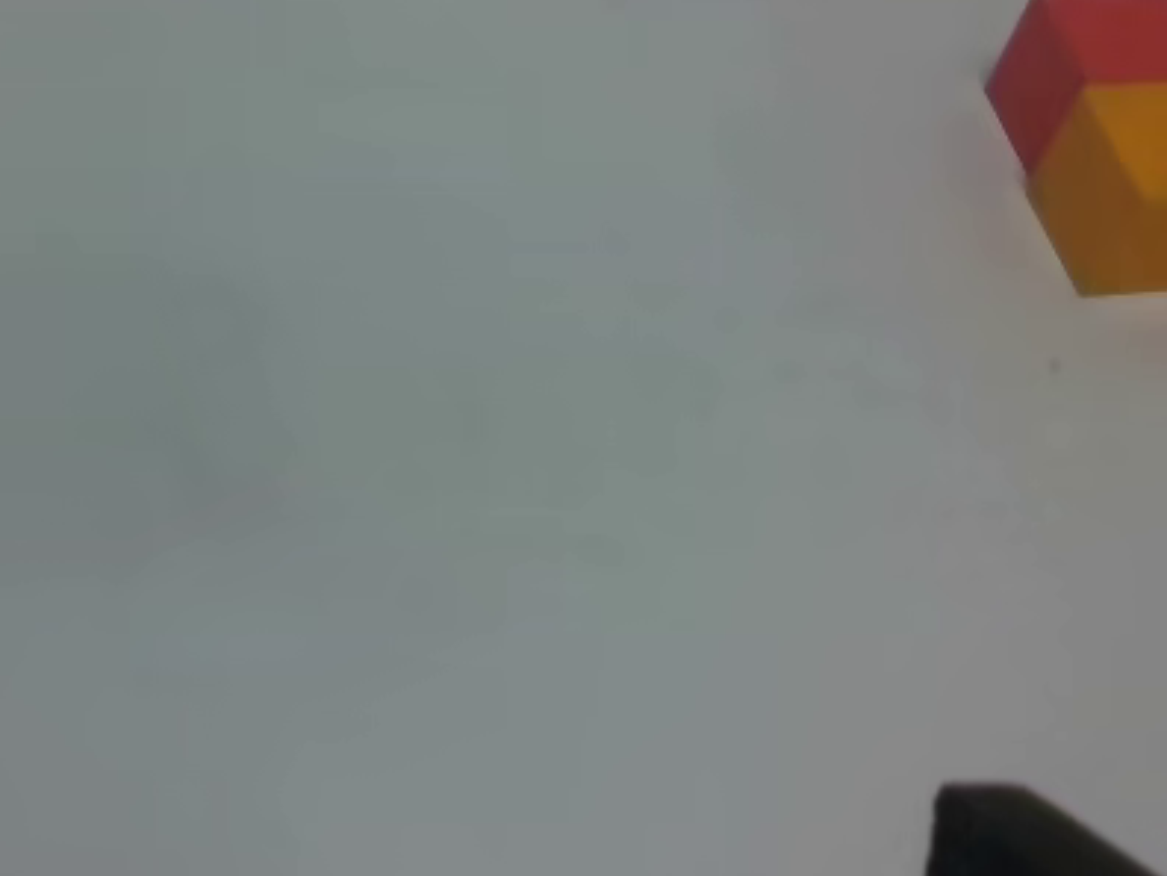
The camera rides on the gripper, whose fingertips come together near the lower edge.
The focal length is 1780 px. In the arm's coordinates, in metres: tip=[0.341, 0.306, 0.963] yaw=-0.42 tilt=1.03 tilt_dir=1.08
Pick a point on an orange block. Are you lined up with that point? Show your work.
Orange block: pixel (1147, 184)
Where the gripper would land if it went straight down: below the picture
Error right in the picture ~ 0.228 m
Error up in the picture ~ 0.260 m
Picture right, in the arm's axes = (cos(yaw), sin(yaw)) = (cos(-0.42), sin(-0.42)) = (0.913, -0.408)
Picture up, in the arm's axes = (-sin(yaw), cos(yaw)) = (0.408, 0.913)
Move = error right * picture right + error up * picture up = 0.228 * (0.913, -0.408) + 0.260 * (0.408, 0.913) = (0.314, 0.144) m
New position = tip + move = (0.341, 0.306) + (0.314, 0.144) = (0.655, 0.450) m
Length of the move = sqrt(0.314**2 + 0.144**2) = 0.345 m
Lined up (within 0.02 m)? 0.345 >= 0.02, so no
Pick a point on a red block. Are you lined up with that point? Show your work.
Red block: pixel (1088, 30)
Where the gripper would land if it went straight down: below the picture
Error right in the picture ~ 0.225 m
Error up in the picture ~ 0.314 m
Picture right, in the arm's axes = (cos(yaw), sin(yaw)) = (cos(-0.42), sin(-0.42)) = (0.913, -0.408)
Picture up, in the arm's axes = (-sin(yaw), cos(yaw)) = (0.408, 0.913)
Move = error right * picture right + error up * picture up = 0.225 * (0.913, -0.408) + 0.314 * (0.408, 0.913) = (0.334, 0.195) m
New position = tip + move = (0.341, 0.306) + (0.334, 0.195) = (0.675, 0.501) m
Length of the move = sqrt(0.334**2 + 0.195**2) = 0.387 m
Lined up (within 0.02 m)? 0.387 >= 0.02, so no
